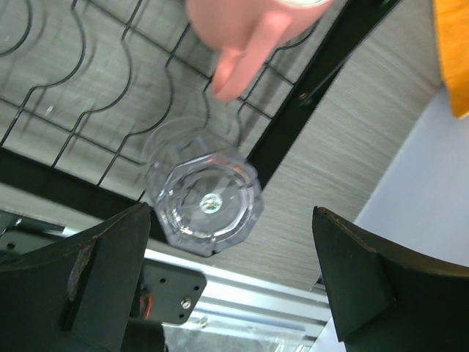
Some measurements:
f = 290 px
Is my end effector aligned on the pink mug inside 4 centimeters? -> no
what's the forward distance to the pink mug from the fingertips along the gripper's axis -> 7.8 centimeters
